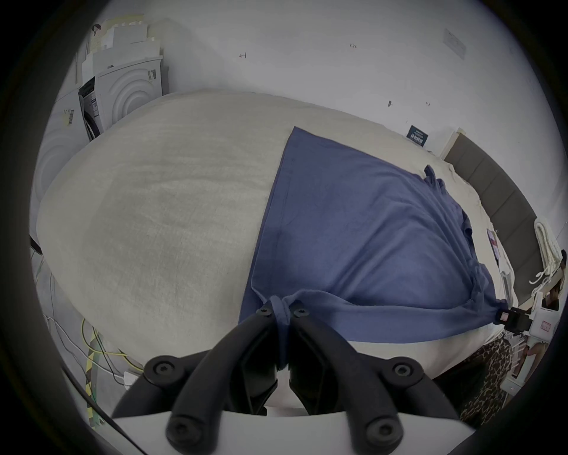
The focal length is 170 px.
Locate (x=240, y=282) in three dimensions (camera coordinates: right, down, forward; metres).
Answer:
(-0.045, 0.056, 0.163)

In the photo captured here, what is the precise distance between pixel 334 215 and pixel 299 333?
7.55 inches

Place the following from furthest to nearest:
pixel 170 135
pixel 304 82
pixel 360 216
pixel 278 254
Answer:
pixel 304 82
pixel 170 135
pixel 360 216
pixel 278 254

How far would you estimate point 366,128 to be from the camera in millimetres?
645

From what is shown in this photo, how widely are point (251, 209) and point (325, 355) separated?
19.3cm

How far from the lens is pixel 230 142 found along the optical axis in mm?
319

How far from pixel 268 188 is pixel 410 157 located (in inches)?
26.38

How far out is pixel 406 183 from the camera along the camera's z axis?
35.5cm

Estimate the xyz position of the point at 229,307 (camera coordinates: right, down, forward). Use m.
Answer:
(-0.054, 0.077, 0.146)

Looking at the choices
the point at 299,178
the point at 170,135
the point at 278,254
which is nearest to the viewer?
the point at 278,254

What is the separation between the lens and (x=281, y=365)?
83mm

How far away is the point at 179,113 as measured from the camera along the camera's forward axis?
0.427 meters

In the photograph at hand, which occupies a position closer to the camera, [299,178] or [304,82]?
[299,178]

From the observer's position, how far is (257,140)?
33.7 centimetres

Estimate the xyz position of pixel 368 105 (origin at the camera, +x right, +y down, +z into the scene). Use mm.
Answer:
(537, -789, 797)

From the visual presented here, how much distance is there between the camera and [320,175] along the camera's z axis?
0.958 feet

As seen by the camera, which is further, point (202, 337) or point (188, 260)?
point (188, 260)

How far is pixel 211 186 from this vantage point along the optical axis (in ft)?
0.764

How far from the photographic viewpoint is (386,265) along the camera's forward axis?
0.657 feet

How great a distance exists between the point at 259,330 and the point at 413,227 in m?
0.317

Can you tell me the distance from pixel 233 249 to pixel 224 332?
9.0 centimetres

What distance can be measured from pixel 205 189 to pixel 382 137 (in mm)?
770

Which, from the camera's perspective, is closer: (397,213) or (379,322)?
(379,322)
